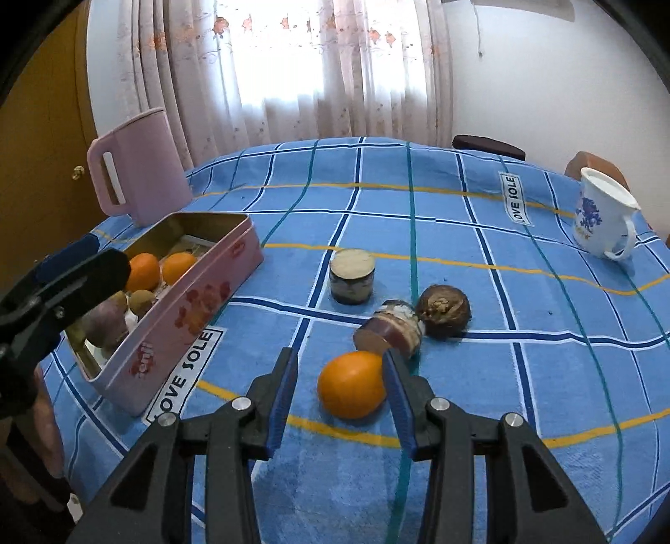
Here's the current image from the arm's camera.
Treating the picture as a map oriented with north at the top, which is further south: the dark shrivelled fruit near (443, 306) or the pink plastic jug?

The dark shrivelled fruit.

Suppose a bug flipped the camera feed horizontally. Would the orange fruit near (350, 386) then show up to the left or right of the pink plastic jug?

Left.

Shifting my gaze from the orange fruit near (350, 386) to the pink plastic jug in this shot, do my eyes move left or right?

Left.

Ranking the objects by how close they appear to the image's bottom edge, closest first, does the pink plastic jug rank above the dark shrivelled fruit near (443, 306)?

No.

